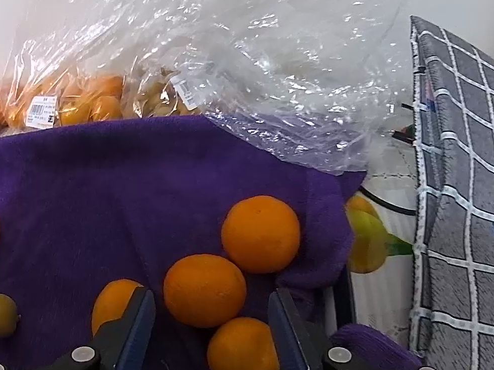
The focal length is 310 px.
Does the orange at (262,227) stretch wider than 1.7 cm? yes
